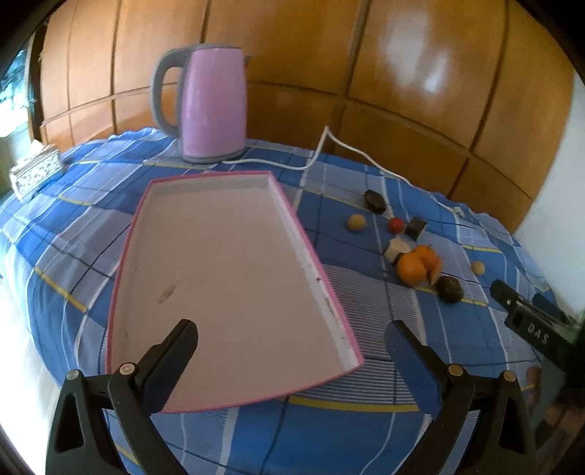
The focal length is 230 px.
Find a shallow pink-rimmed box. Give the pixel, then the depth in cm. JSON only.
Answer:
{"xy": [227, 278], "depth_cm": 21.6}

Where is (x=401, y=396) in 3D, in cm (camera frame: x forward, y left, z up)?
(15.5, -10.0, -12.8)

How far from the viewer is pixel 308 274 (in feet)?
0.75

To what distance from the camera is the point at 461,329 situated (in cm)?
21.9

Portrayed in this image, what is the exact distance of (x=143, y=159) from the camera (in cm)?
39.8

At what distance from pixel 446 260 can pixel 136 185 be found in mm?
563

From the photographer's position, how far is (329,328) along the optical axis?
193 millimetres

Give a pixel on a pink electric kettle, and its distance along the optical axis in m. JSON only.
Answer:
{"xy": [212, 106], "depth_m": 0.323}

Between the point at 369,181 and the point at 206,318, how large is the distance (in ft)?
1.42

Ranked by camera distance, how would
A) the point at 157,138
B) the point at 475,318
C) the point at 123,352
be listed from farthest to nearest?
the point at 157,138 → the point at 475,318 → the point at 123,352

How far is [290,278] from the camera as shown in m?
0.23

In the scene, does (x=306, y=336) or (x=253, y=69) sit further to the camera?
(x=253, y=69)

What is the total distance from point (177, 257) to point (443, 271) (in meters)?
0.38

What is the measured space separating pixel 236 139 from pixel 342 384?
43.8 centimetres

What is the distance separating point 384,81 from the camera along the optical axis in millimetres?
376

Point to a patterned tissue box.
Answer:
(35,172)

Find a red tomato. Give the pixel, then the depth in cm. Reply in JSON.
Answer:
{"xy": [396, 225], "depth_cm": 33.1}

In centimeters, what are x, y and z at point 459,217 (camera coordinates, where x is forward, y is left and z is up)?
(39.7, -38.1, 8.3)

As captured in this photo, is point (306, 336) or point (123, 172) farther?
point (123, 172)

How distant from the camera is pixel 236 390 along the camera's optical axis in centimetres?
14.4

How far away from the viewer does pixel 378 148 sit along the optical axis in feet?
1.64

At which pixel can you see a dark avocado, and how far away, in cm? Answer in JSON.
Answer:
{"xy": [450, 289], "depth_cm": 24.2}
